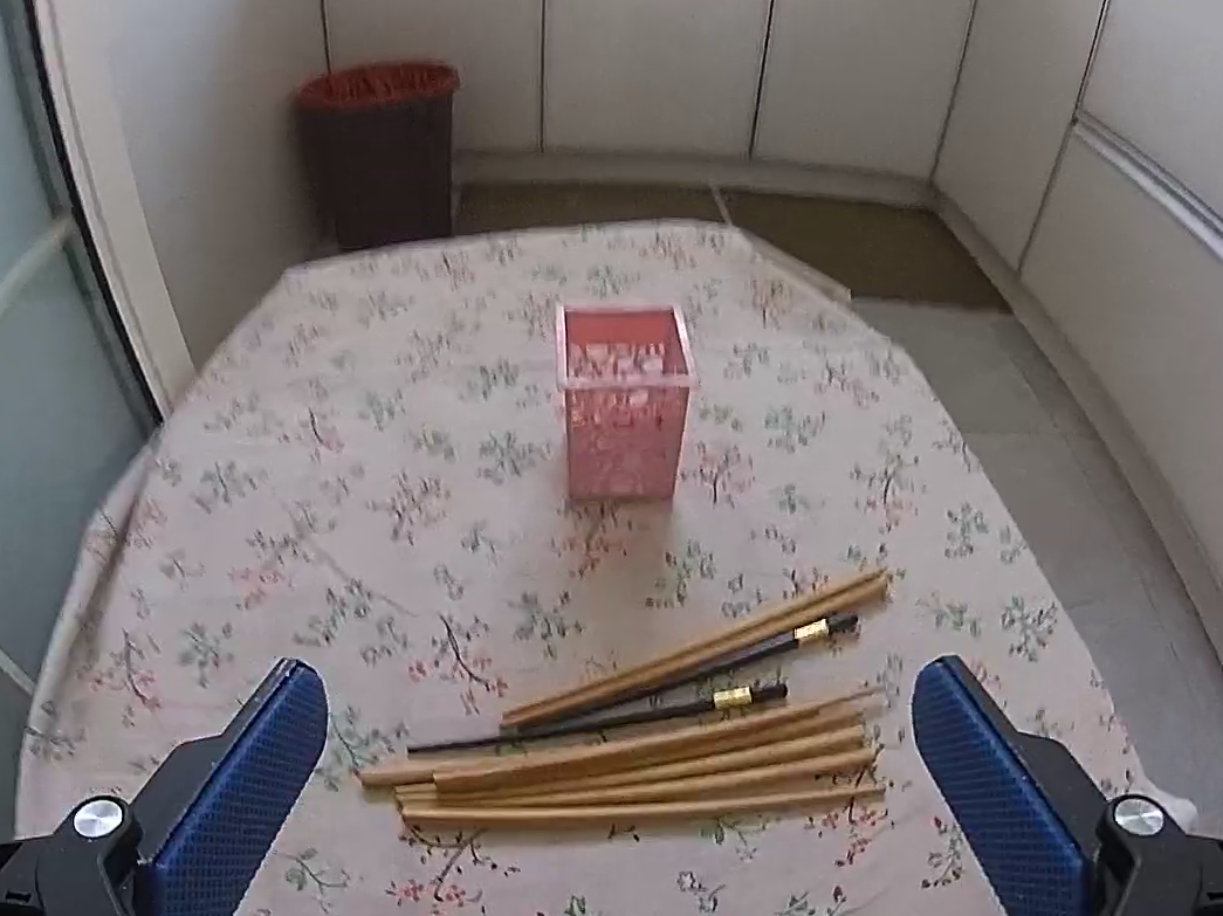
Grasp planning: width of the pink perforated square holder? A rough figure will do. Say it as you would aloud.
seven centimetres
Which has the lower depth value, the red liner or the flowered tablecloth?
the flowered tablecloth
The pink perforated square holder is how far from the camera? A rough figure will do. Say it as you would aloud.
forty centimetres
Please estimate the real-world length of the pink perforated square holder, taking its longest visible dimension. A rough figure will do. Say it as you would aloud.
twelve centimetres
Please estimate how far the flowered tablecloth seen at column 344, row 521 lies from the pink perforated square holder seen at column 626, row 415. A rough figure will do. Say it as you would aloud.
nineteen centimetres
